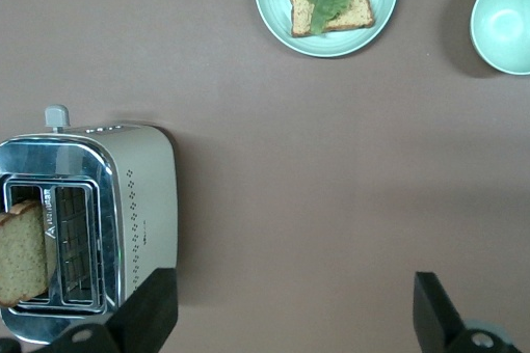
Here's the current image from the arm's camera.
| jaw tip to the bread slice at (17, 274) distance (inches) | 16.9 |
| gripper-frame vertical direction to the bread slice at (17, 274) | down |
